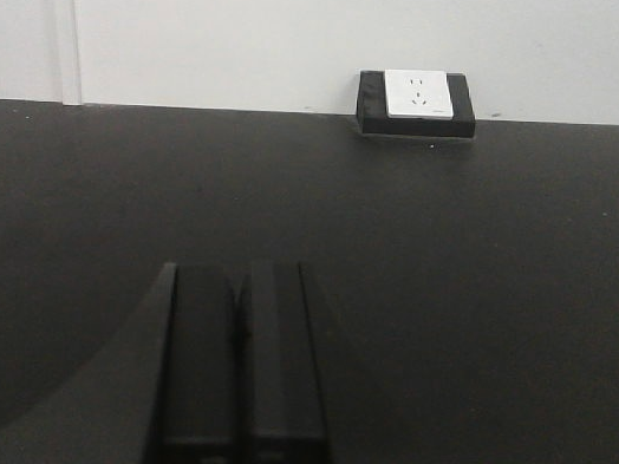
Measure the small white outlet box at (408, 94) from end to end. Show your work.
True span ≈ 8.5 cm
Edge pixels: (385, 94), (449, 94)
Apparent span = 449 - 385 = 64 px
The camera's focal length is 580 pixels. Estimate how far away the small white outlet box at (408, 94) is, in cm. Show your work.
Depth = focal length * true span / apparent span = 580 * 8.5 / 64 = 77.0 cm
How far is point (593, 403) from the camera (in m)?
0.341
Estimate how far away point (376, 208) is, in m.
0.571
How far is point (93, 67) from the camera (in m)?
0.847
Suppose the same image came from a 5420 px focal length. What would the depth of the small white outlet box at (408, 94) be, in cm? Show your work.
Depth = focal length * true span / apparent span = 5420 * 8.5 / 64 = 719.8 cm
